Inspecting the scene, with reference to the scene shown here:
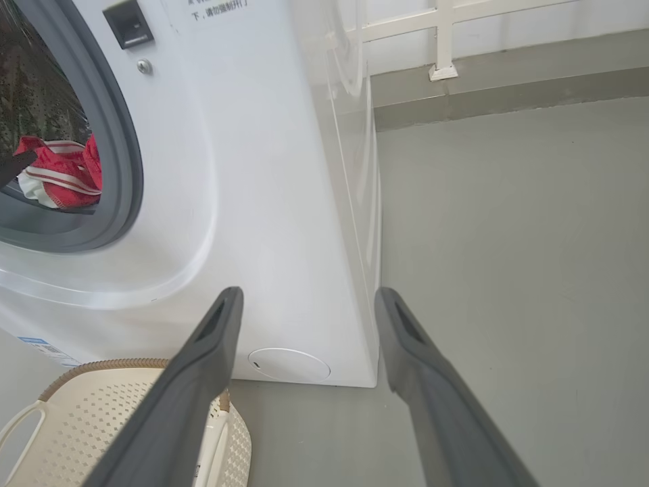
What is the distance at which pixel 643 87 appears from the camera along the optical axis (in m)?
0.784

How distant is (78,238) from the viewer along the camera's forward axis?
30.3 centimetres

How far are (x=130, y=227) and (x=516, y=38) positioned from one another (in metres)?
1.093

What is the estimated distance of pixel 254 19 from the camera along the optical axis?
143mm

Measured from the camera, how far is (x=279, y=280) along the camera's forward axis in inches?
10.94

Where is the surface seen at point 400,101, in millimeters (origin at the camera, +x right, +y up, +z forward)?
(196, 367, 870)

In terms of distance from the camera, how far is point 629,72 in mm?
769

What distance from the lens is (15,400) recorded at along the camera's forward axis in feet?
1.765

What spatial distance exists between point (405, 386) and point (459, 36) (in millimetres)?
1097

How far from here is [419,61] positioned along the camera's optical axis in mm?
930

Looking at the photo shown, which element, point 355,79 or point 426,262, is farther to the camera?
point 426,262

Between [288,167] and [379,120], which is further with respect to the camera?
[379,120]

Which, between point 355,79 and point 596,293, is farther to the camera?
point 596,293

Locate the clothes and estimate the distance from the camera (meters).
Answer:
(62, 173), 0.324 meters

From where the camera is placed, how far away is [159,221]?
27.3cm

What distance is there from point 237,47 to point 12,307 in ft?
1.561

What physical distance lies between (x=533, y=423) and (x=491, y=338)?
0.109 metres

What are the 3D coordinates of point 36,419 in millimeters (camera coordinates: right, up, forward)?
(-426, -262, 446)
